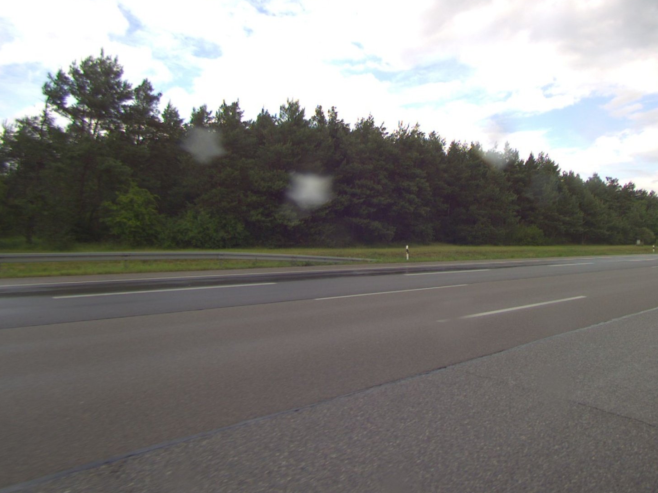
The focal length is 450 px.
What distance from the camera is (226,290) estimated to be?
12081 mm

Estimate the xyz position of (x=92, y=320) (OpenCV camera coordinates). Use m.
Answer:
(-4.00, 1.20, 7.98)

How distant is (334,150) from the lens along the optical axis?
44790mm

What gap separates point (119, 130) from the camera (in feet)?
112

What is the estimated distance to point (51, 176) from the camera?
2897cm

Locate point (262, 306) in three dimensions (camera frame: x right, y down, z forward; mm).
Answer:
(-1365, 1203, 9502)

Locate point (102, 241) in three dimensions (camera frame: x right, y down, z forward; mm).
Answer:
(-15556, -348, 32221)

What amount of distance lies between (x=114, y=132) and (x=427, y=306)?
29.9 metres

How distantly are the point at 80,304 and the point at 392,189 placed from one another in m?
40.4

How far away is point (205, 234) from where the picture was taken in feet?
108

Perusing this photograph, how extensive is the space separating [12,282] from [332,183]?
29.2m

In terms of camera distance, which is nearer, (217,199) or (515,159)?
(217,199)

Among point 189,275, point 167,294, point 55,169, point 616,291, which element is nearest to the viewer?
point 167,294

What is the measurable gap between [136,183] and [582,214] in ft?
179

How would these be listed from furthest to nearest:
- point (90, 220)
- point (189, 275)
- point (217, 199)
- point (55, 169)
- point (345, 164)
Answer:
point (345, 164), point (90, 220), point (217, 199), point (55, 169), point (189, 275)

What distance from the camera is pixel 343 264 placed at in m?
23.9

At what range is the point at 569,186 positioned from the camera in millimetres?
68453

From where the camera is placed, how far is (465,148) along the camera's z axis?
69.1 metres

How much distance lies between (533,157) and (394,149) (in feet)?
106

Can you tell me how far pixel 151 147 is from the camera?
39226 millimetres

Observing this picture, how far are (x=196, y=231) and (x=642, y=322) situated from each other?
94.0 feet

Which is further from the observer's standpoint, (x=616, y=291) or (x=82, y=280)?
(x=82, y=280)
